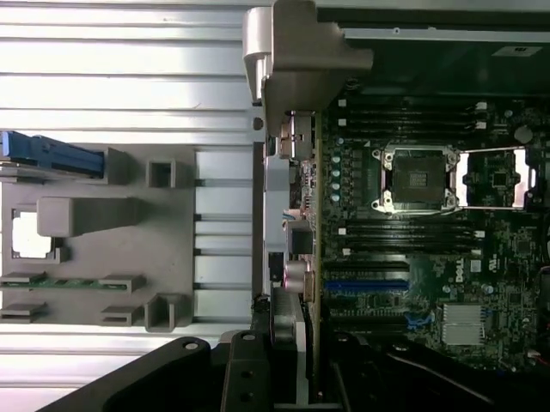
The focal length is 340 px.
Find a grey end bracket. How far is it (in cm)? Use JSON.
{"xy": [64, 216], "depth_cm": 24.2}
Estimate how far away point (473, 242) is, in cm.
36.5
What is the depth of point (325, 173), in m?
0.367
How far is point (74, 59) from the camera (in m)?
0.384
